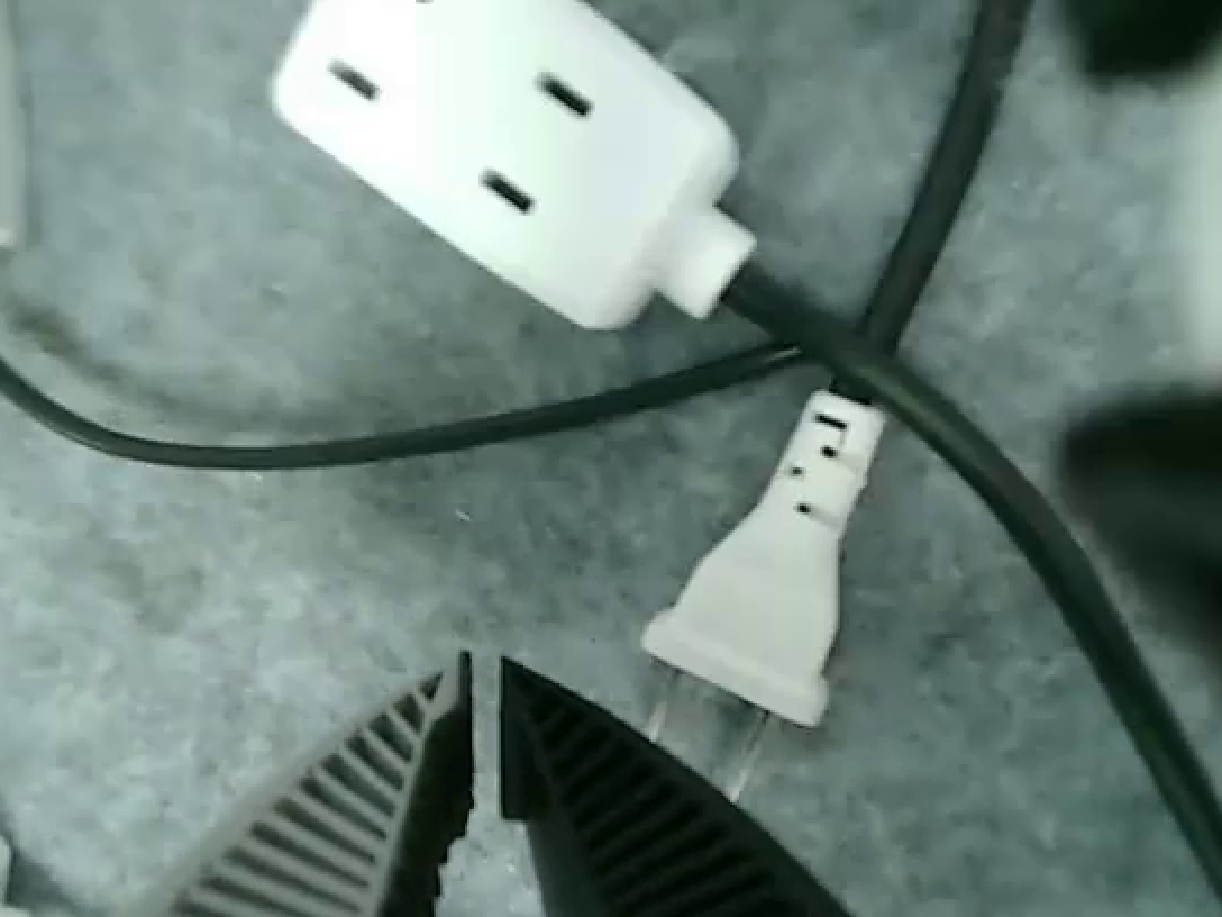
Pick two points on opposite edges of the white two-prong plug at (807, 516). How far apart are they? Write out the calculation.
Actual size ≈ 4.1 cm
Endpoints: (725, 691), (861, 404)
Size in the image = √((861 - 725)² + (691 - 404)²) = 318 px
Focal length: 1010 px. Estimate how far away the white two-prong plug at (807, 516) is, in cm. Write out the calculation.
Depth = focal length × actual size / size in the image = 1010 × 4.1 / 318 = 13.0 cm
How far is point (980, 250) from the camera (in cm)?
12.6
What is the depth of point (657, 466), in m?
0.138
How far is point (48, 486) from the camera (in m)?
0.160
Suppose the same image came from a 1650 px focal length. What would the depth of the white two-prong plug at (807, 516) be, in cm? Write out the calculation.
Depth = focal length × actual size / size in the image = 1650 × 4.1 / 318 = 21.3 cm
